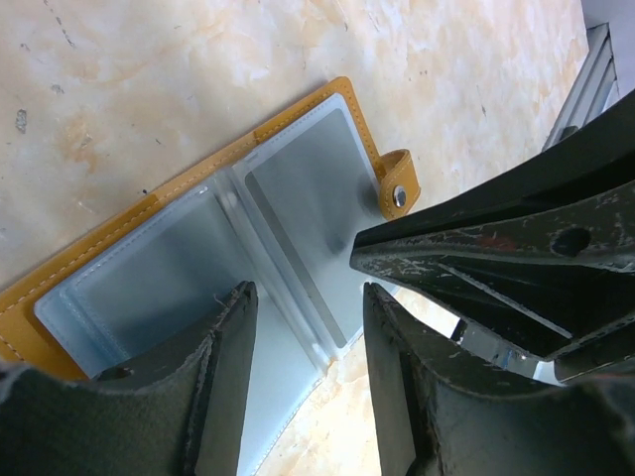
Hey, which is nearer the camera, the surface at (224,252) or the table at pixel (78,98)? table at pixel (78,98)
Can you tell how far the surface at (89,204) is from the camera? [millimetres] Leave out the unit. 121
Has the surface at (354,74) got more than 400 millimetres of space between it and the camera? No
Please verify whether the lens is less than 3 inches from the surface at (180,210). No
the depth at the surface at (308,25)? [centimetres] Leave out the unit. 18.1
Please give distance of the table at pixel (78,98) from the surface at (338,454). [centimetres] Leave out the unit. 17.9
